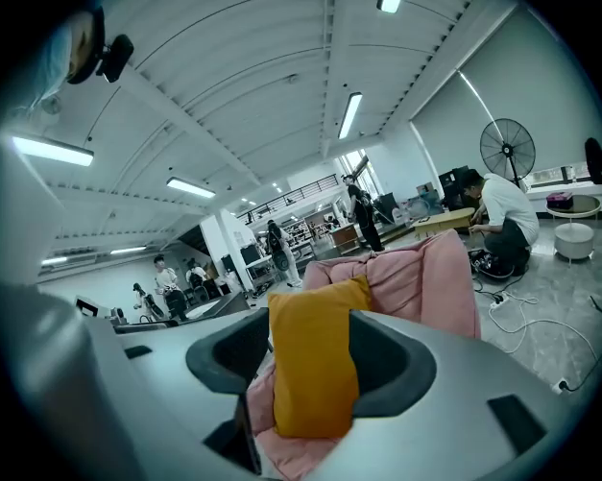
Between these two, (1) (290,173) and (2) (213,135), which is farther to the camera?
(1) (290,173)

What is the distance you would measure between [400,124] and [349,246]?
3478mm

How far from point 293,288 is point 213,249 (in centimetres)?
296.7

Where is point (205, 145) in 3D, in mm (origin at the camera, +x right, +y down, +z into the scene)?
(-1418, -1405, 1703)

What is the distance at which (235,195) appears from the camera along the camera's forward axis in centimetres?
381.4

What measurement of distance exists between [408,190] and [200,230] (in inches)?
256.30

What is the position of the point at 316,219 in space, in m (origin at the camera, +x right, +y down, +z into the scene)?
(0.511, -0.703, 4.756)

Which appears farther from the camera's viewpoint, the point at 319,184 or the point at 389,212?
the point at 319,184

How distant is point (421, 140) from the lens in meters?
2.360

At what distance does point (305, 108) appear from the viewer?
1921 mm

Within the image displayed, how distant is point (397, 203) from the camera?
405.0 centimetres

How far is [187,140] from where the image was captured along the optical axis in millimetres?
1551

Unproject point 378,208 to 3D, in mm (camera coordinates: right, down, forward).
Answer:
(2388, -976, 4062)

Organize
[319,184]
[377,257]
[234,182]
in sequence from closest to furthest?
1. [377,257]
2. [234,182]
3. [319,184]

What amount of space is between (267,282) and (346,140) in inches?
183.12

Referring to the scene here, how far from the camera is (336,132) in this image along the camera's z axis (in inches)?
115.10

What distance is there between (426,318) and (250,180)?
13.966 ft

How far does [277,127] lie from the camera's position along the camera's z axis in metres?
2.185

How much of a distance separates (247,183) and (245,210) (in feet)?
3.680

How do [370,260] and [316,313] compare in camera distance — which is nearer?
[316,313]

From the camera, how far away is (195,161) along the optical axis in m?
2.060

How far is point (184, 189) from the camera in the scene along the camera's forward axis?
6.985 feet

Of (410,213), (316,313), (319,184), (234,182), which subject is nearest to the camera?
(316,313)
